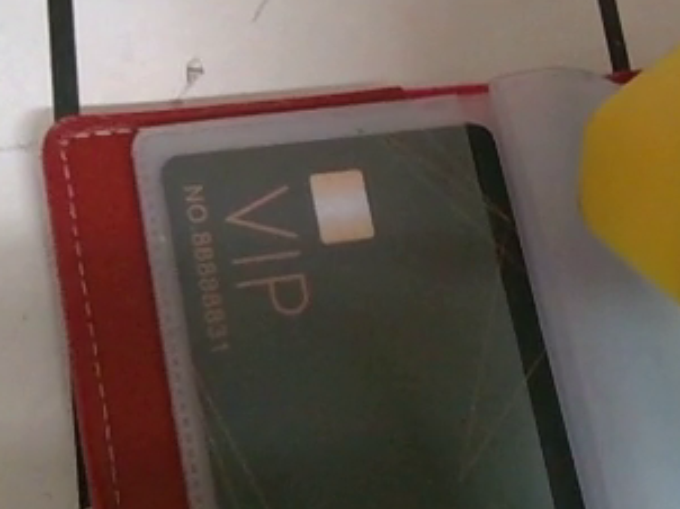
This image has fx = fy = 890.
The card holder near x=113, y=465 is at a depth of 121 mm.
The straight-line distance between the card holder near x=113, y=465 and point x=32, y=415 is 15 mm.
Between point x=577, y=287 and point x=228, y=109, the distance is 61 mm.
